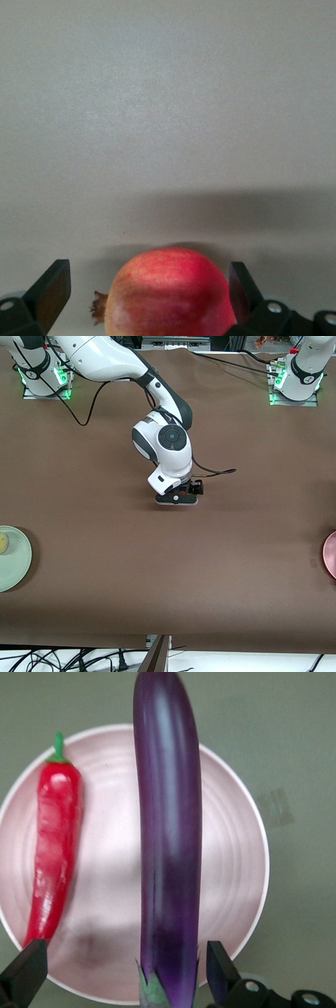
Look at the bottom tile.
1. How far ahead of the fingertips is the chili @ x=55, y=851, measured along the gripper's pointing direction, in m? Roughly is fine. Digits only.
0.03
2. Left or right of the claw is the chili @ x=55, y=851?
left
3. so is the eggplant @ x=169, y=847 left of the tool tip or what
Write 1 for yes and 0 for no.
0
